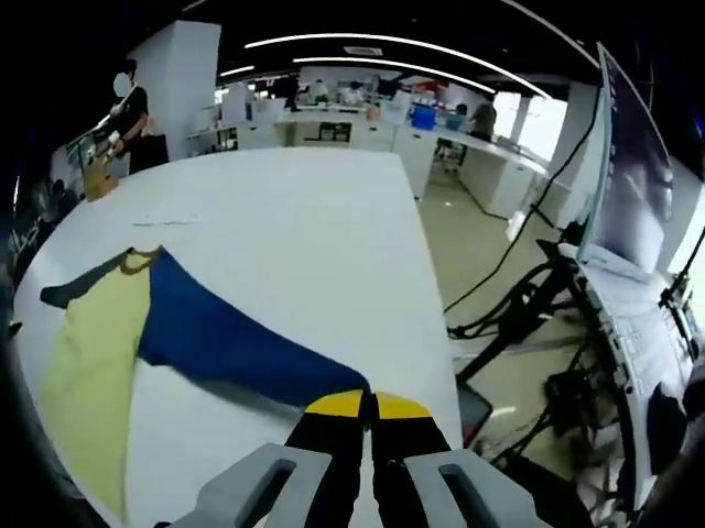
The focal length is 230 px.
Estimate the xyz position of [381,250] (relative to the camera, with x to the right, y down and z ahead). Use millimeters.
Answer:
(28, -51, 364)

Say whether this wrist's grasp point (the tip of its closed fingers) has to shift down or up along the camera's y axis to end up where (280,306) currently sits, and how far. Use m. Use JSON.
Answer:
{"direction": "up", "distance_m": 0.027}

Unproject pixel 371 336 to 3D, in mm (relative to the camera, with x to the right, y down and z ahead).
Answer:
(9, 59, 252)

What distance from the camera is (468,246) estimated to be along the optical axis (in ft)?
5.850

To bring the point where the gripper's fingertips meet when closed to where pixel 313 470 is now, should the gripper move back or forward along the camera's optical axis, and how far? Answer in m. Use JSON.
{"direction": "back", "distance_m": 0.079}

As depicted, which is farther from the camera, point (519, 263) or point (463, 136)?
point (463, 136)

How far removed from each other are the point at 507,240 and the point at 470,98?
14.549ft

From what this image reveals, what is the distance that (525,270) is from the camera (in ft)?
5.480

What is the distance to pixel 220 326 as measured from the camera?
22.7cm

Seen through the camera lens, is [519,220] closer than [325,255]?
No

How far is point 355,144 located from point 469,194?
167.9cm

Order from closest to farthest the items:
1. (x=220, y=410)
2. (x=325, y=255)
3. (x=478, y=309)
(x=220, y=410)
(x=325, y=255)
(x=478, y=309)

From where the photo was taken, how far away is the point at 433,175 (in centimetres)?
303.7

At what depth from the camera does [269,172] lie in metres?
0.593

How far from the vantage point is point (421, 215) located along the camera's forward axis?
2.056m

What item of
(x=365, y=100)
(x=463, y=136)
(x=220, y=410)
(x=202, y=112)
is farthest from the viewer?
(x=365, y=100)

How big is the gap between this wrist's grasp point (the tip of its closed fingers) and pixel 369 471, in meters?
0.106

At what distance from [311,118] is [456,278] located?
6.783 ft

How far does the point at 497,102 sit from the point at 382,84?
2.718 meters

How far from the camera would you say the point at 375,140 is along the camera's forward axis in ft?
6.147

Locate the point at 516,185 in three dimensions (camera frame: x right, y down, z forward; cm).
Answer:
(170.6, -109.4, 204.9)

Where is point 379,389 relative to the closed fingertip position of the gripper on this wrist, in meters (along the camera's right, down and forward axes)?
(0.004, 0.048, 0.080)

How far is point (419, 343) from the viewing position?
0.249 m

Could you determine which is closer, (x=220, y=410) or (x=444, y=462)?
(x=444, y=462)

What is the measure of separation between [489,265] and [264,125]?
2.396m

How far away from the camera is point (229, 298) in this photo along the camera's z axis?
264mm

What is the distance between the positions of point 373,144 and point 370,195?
1.762 m
